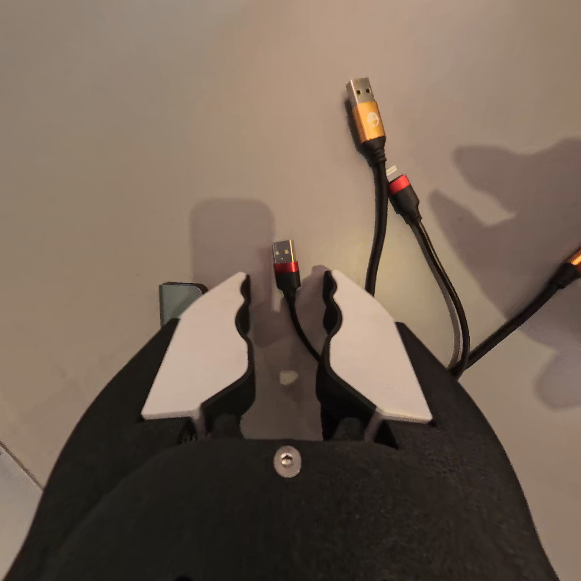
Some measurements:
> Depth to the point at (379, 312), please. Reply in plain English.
The distance between the camera and the point at (379, 312) comes out to 10 centimeters.
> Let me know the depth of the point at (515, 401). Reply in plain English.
From where the picture was taken, the point at (515, 401) is about 15 centimeters away.
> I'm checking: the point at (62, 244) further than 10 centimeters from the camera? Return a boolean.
true
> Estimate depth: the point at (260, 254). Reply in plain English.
From the viewpoint of this photo, the point at (260, 254) is 15 centimeters away.
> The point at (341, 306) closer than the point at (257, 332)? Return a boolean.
true
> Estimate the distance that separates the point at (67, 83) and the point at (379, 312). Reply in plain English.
The 3D distance between the point at (67, 83) and the point at (379, 312) comes to 21 centimeters.
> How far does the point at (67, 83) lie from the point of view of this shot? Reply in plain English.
The point at (67, 83) is at a depth of 14 centimeters.
